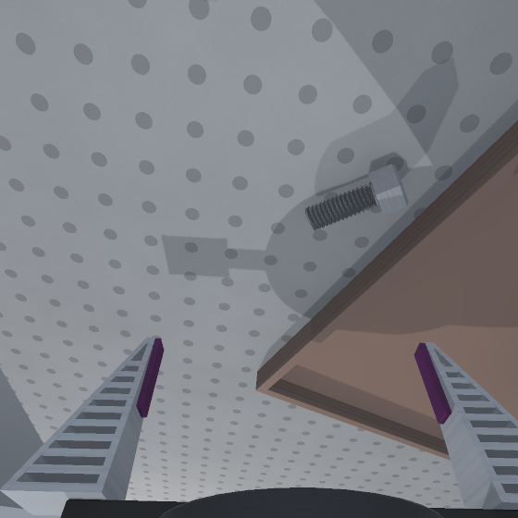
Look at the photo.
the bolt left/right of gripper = right
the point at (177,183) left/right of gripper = left
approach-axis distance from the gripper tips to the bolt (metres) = 0.031
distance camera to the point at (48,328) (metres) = 0.216
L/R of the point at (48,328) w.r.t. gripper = left
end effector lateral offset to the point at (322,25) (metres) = 0.006 to the right
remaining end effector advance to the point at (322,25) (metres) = 0.043
